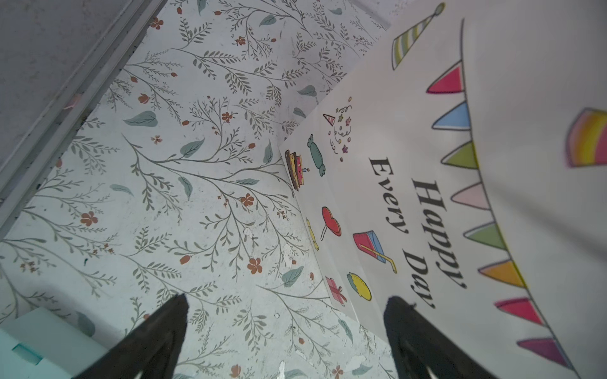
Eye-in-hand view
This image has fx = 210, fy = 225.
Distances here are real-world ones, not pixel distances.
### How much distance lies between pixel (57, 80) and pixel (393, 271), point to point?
415 millimetres

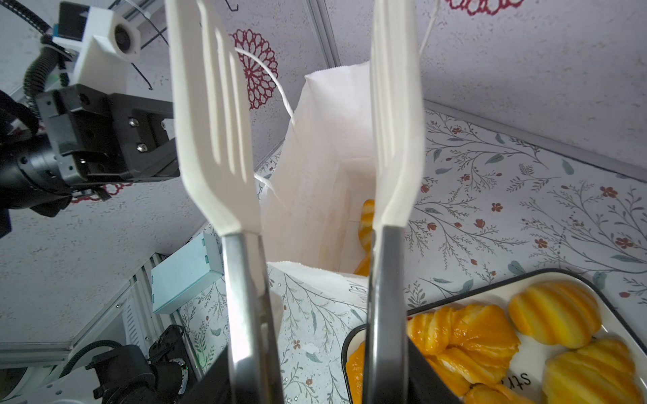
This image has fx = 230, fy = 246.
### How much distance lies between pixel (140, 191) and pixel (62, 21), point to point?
423 millimetres

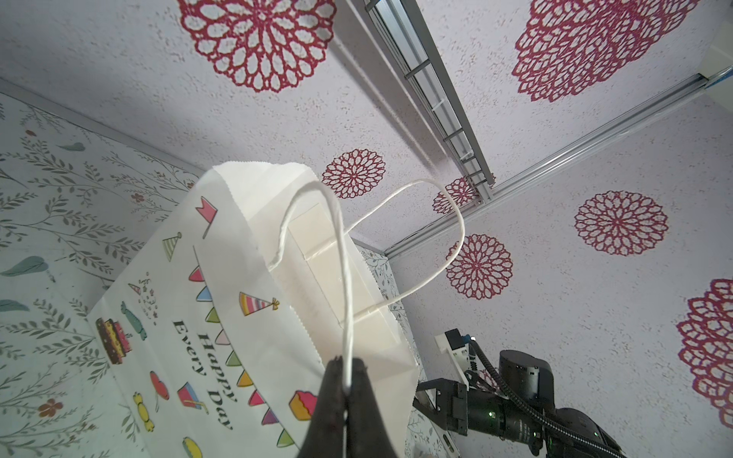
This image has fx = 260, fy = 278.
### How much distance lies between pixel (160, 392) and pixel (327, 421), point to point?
229 millimetres

